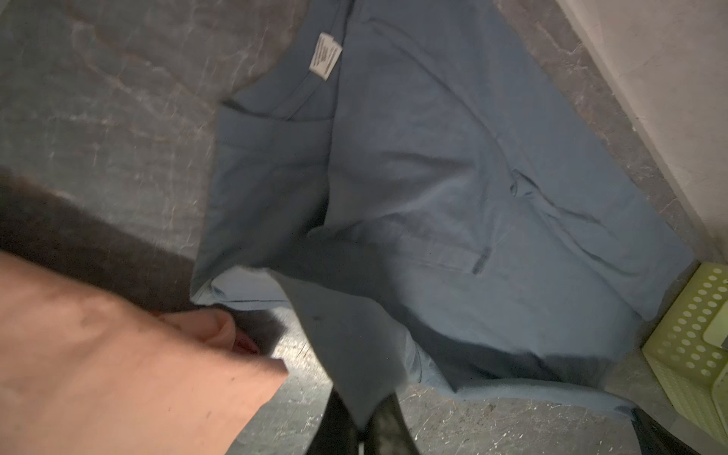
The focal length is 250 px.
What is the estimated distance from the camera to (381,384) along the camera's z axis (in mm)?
74

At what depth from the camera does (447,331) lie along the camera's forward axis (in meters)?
0.30

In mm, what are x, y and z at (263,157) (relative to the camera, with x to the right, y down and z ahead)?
(-80, -45, 204)

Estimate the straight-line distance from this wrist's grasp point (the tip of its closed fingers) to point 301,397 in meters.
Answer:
0.21

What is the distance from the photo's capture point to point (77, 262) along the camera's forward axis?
0.593ft

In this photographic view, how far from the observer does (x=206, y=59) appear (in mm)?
182

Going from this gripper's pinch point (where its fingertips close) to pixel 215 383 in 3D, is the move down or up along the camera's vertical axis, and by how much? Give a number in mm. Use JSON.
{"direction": "down", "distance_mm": 60}

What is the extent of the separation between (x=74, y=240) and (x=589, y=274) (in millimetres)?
557

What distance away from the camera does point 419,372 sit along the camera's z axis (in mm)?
284

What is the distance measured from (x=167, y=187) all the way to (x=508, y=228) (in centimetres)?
33.4

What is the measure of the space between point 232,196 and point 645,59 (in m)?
0.47

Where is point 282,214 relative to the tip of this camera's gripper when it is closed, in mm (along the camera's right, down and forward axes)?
(-68, -53, 123)

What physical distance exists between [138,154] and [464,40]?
28.3 cm

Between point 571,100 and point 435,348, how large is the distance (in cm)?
31.0

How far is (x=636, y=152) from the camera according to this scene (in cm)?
34.3

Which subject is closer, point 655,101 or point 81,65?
point 81,65

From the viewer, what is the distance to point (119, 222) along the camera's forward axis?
0.18m

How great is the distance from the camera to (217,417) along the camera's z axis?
0.631ft

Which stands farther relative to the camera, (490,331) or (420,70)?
(490,331)

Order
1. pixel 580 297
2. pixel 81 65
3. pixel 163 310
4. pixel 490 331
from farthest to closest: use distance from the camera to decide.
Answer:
pixel 580 297 → pixel 490 331 → pixel 163 310 → pixel 81 65

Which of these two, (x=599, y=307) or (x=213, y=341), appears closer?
(x=213, y=341)

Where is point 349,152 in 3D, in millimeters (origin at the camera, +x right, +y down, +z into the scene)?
(-13, -53, 224)

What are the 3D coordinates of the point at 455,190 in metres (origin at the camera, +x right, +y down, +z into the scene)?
(0.096, -0.026, 0.265)

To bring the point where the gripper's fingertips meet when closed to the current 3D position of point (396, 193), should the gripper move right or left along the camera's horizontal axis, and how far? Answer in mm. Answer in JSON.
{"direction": "right", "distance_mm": 32}

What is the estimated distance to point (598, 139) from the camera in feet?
1.04

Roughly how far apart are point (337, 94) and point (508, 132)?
7.34 inches

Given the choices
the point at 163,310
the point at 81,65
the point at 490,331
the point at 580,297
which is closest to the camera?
the point at 81,65
